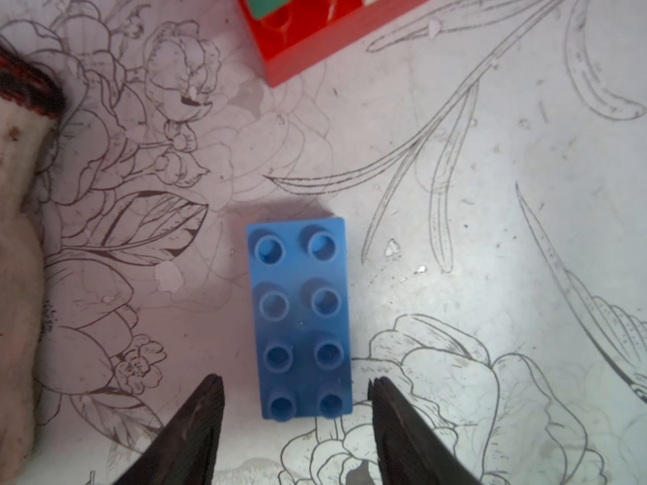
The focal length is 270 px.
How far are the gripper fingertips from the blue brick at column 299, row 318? roughly 2.6 centimetres
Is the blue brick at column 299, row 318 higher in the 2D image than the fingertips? yes
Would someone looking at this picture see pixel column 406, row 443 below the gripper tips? yes
